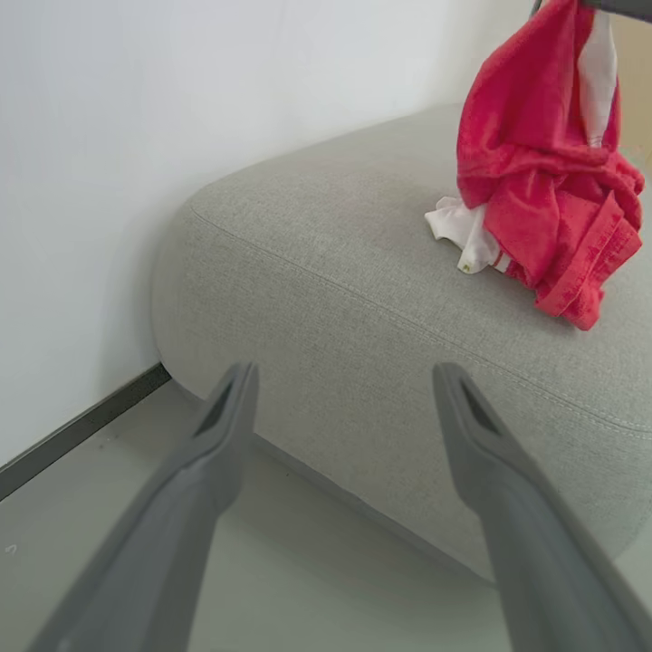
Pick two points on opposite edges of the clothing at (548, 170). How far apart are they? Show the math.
Physical size ≈ 22.8 cm
Edges: (519, 32), (581, 328)
Size in pixels = sqrt((581 - 519)^2 + (328 - 32)^2) = 302 px
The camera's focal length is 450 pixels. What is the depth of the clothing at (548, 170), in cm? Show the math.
Depth = focal length * physical size / size in pixels = 450 * 22.8 / 302 = 34.0 cm
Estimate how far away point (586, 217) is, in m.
0.339
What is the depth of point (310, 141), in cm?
70.2
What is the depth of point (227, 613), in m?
0.463
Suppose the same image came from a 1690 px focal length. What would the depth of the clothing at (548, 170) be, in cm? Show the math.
Depth = focal length * physical size / size in pixels = 1690 * 22.8 / 302 = 127.6 cm
